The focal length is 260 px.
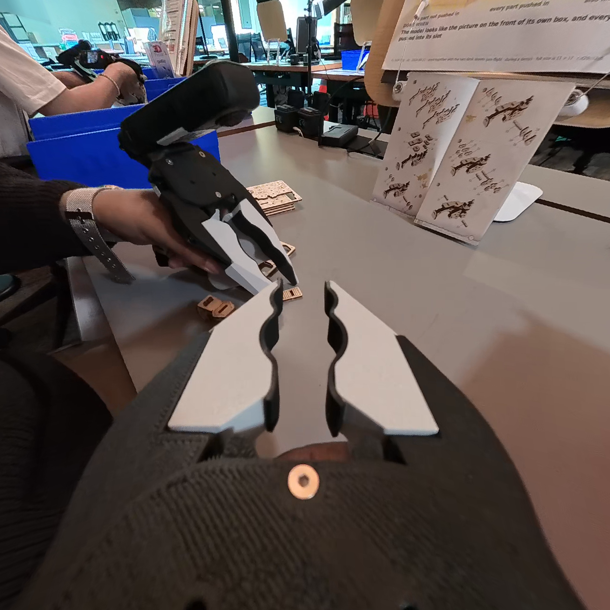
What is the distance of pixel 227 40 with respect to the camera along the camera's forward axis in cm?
129.5

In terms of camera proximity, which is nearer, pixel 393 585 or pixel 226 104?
pixel 393 585

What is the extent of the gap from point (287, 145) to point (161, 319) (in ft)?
1.92

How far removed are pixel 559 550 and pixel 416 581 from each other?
17.5 cm

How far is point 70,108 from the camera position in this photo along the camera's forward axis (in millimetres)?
685

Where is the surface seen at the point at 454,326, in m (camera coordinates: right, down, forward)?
(0.140, 0.020, 0.240)

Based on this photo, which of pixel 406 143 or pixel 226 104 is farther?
pixel 406 143

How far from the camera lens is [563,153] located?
202.8cm

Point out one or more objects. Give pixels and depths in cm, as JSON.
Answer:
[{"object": "tile", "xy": [292, 293], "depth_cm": 27.7}]

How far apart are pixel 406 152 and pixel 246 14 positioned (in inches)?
269.19

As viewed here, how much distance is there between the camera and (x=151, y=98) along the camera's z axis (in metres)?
0.86

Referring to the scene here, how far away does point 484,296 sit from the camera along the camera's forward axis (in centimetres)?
26.5

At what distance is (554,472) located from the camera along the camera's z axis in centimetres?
15.8

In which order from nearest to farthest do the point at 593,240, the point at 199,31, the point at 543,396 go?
the point at 543,396, the point at 593,240, the point at 199,31

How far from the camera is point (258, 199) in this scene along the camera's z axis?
1.377 feet

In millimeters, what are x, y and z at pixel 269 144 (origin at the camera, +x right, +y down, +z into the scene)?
(-93, -422, 670)

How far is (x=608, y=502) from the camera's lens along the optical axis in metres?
0.15

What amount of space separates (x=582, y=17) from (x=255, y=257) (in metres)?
0.39
